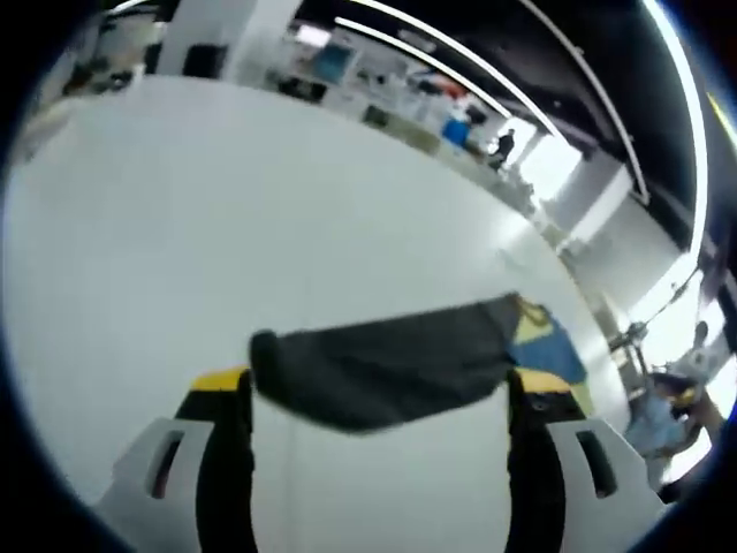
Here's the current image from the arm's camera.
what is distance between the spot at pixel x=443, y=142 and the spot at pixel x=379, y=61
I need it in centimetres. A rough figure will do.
About 443 centimetres apart.
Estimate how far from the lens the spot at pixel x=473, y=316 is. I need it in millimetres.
323 millimetres or so.
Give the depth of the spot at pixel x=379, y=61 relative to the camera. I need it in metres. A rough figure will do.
The depth is 4.31 metres.
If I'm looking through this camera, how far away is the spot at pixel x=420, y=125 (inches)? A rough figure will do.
The depth is 82 inches.
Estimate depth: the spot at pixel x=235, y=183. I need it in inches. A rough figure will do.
11 inches.
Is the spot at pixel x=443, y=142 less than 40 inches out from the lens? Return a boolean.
False
